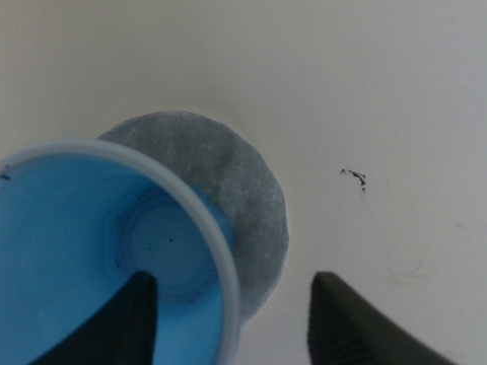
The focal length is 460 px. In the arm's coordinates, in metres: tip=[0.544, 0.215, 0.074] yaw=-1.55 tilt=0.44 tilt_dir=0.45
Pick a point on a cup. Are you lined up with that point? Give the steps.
Cup: at (76, 216)
Going straight down, the gripper lands at: (249, 279)
Offset right in the picture ≈ -0.061 m
Offset up in the picture ≈ 0.022 m
Picture right, in the arm's axes = (cos(yaw), sin(yaw)) = (cos(-1.55), sin(-1.55)) = (0.021, -1.000)
Picture up, in the arm's axes = (-sin(yaw), cos(yaw)) = (1.000, 0.021)
Move = offset right * picture right + offset up * picture up = -0.061 * (0.021, -1.000) + 0.022 * (1.000, 0.021) = (0.021, 0.061) m
Target = tip + move = (0.544, 0.215) + (0.021, 0.061) = (0.565, 0.276) m
Length of the move = sqrt(0.021^2 + 0.061^2) = 0.065 m
Lined up (within 0.02 m)? 0.065 >= 0.02, so no
